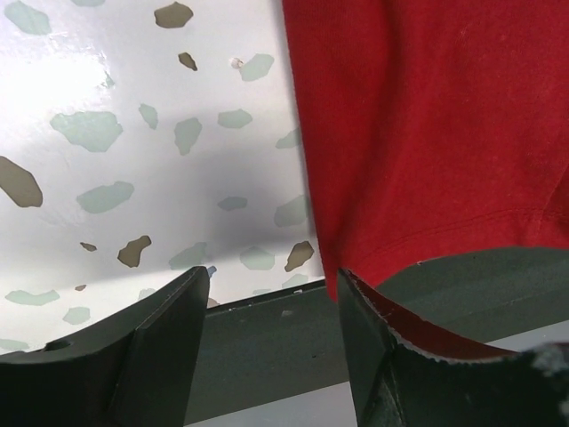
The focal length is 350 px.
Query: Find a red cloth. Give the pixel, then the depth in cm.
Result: (419, 133), 13.6cm
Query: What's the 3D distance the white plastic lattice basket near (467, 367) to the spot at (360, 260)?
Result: I don't see the white plastic lattice basket anywhere in the frame.
